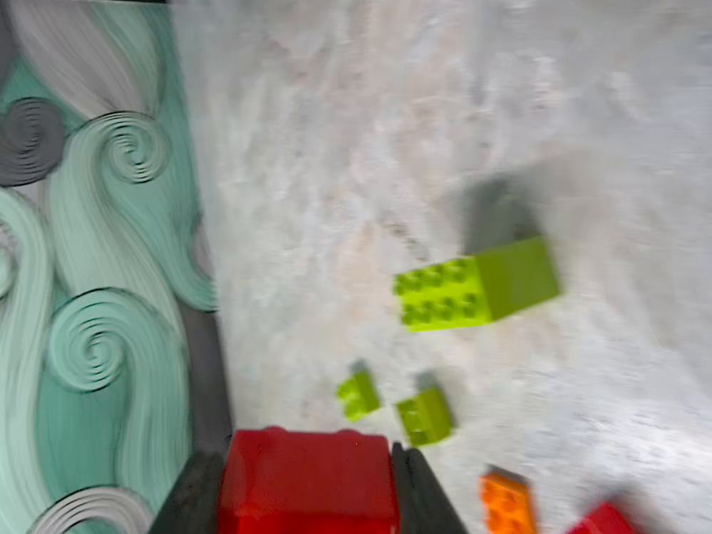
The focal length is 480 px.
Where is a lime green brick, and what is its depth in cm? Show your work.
Position in the image: (472, 290)
Opposite edges: (402, 310), (554, 268)
Apparent size = √((554 − 402)² + (310 − 268)²) = 158 px
Actual size ≈ 7.8 cm
Depth = focal length × actual size / apparent size = 480 × 7.8 / 158 = 23.7 cm
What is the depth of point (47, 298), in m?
0.718
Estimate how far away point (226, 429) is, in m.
0.814
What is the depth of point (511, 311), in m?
0.227
